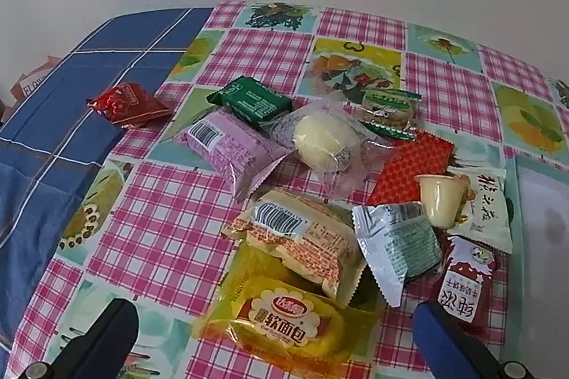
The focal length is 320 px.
Relative to the purple packet @ (239, 153), how far left/right, up/down and forward/back is the small red packet @ (128, 105), using the camera's directions?
A: 12.8 cm to the left, then 6.5 cm up, then 4.8 cm forward
B: 12.8 cm to the right, then 6.5 cm up, then 4.8 cm forward
C: 12.8 cm to the right, then 6.5 cm down, then 4.8 cm forward
D: 12.8 cm to the left, then 6.5 cm down, then 4.8 cm forward
A
Which horizontal direction does the yellow bread packet @ (294, 228) take toward the blue cloth @ (40, 195) in this image, right or left?
A: left
B: right
A
Which direction in the image, down or up, should the blue cloth @ (40, 195) be moved toward the small red packet @ (128, 105)?
A: up
B: down
A
